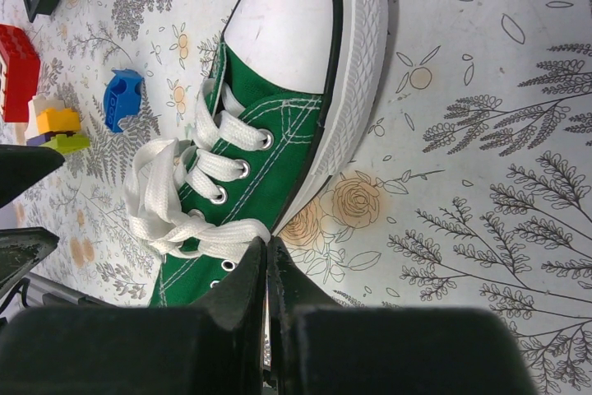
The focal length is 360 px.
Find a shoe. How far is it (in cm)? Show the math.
Location: (216, 188)
Edges: (197, 104), (320, 187)
Apparent span = sqrt((320 - 197)^2 + (187 - 104)^2) = 148 px
Real span: about 7.1 cm
Distance = focal length * real span / apparent span = 360 * 7.1 / 148 = 17.3 cm
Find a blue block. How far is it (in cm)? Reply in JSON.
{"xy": [122, 94], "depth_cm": 28.1}
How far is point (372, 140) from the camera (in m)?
0.171
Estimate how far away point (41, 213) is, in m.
0.521
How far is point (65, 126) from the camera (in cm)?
37.0
